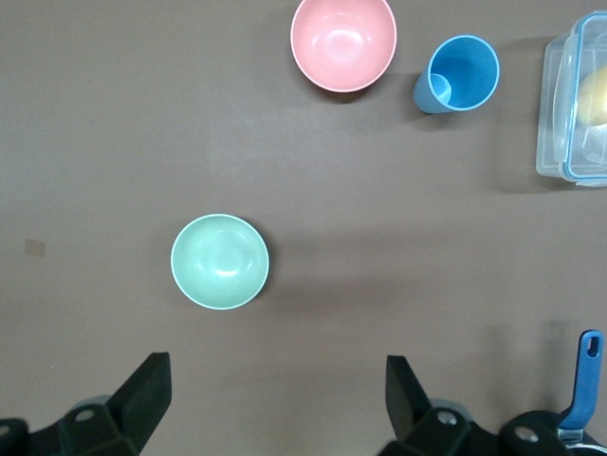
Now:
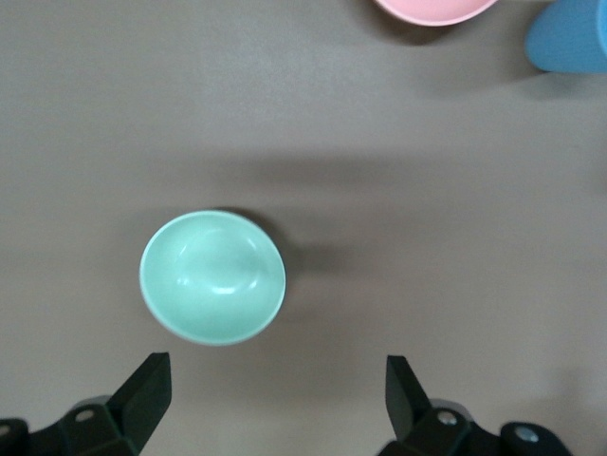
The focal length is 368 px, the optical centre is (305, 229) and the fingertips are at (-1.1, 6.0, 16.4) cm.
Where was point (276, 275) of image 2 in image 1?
[263, 260]
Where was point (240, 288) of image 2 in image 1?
[238, 271]
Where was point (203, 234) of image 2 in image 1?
[212, 234]
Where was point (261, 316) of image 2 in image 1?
[253, 288]
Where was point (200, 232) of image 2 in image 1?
[210, 232]
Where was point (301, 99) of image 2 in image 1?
[273, 142]
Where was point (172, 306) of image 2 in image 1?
[191, 283]
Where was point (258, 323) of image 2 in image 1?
[252, 293]
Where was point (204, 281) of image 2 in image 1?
[213, 268]
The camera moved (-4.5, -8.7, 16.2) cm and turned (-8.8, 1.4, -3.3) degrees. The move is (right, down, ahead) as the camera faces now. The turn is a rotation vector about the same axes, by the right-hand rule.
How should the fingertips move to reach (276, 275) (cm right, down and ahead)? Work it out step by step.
Same point in image 1: (263, 260)
Lens distortion: small
With the camera's turn undone = (263, 260) rotated by (8.8, -1.4, 3.3) degrees = (254, 201)
Shift in y = 201 - 275 = -74 px
Pixels from centre = 201 - 229 = -28 px
Depth = (focal length · move down - pixels from centre · move ahead) / shift = (368 · (-8.7) - (-28) · 16.2) / (-74) = (-3201.6 - (-453.6)) / (-74) = -2748 / (-74) = 37.1 cm
Right of the camera = (x - centre x) · depth / focal length = (276 - 305) · 37.1 / 368 = -2.9 cm
Down from the camera = (y - centre y) · depth / focal length = (275 - 229) · 37.1 / 368 = 4.6 cm
Offset = (right, down, depth) - fingertips = (-2.9, 4.6, 37.1) - (-1.1, 6.0, 16.4) = (-1.8, -1.4, 20.7) cm
Would the fingertips close on that exact spot? no
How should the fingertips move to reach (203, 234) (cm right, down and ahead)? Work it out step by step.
Same point in image 1: (212, 234)
Lens distortion: small
With the camera's turn undone = (212, 234) rotated by (8.8, -1.4, 3.3) degrees = (203, 171)
Shift in y = 171 - 234 = -63 px
Pixels from centre = 171 - 229 = -58 px
Depth = (focal length · move down - pixels from centre · move ahead) / shift = (368 · (-8.7) - (-58) · 16.2) / (-63) = (-3201.6 - (-939.6)) / (-63) = -2262 / (-63) = 35.9 cm
Right of the camera = (x - centre x) · depth / focal length = (203 - 305) · 35.9 / 368 = -10.0 cm
Down from the camera = (y - centre y) · depth / focal length = (234 - 229) · 35.9 / 368 = 0.5 cm
Offset = (right, down, depth) - fingertips = (-10.0, 0.5, 35.9) - (-1.1, 6.0, 16.4) = (-8.9, -5.5, 19.5) cm
Would the fingertips close on that exact spot? no
